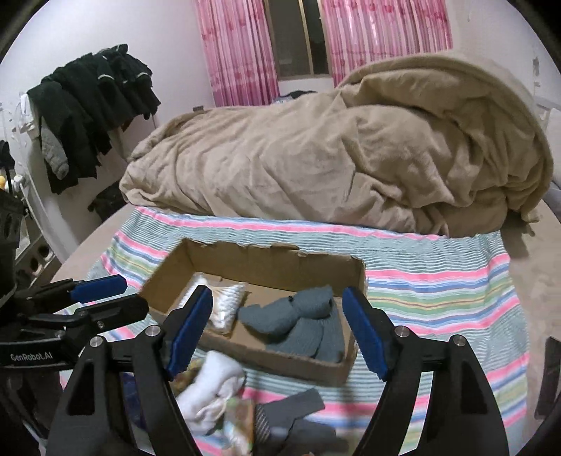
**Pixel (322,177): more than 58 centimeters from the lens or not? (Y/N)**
N

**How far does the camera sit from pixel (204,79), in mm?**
Roughly 2260 millimeters from the viewpoint.

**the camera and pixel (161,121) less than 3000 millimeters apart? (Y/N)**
Y

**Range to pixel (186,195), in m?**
Somewhere near 0.501 meters.

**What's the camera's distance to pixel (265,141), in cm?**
Somewhere near 43.2 centimeters.

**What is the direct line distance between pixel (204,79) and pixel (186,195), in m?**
Best guess: 2.712 meters.

